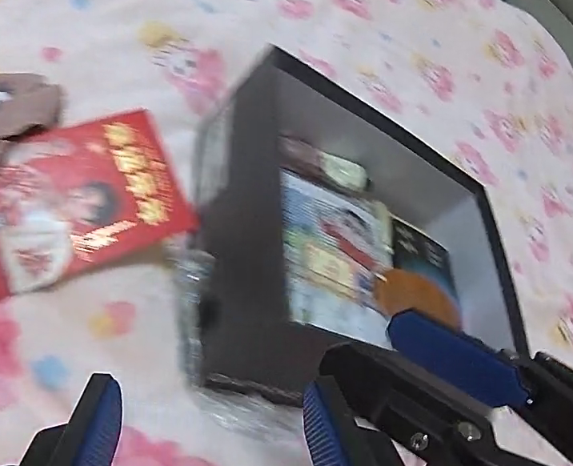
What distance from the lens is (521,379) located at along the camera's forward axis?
16.0cm

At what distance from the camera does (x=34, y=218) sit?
0.253m

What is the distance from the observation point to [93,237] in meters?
0.267

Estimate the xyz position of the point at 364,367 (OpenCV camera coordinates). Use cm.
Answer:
(2.3, 3.8, 13.6)

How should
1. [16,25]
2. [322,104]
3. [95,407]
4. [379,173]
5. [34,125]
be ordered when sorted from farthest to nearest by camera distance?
[379,173] → [322,104] → [16,25] → [34,125] → [95,407]

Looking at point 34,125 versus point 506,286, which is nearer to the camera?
point 34,125

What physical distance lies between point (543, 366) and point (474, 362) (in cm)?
2.9

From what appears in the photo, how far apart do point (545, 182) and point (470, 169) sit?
20.4cm

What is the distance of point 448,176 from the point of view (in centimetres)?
49.5

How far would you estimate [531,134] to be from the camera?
877mm

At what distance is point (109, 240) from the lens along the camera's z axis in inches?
10.70

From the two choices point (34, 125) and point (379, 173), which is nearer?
point (34, 125)

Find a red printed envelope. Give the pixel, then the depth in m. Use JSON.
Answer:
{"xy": [77, 205], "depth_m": 0.267}

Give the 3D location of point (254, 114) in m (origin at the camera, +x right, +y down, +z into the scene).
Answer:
(-0.022, -0.085, 0.345)

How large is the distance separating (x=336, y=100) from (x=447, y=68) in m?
0.565

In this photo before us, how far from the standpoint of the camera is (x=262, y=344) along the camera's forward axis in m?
0.251

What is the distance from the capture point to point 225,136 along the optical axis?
37.1 cm

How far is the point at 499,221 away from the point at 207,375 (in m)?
0.563
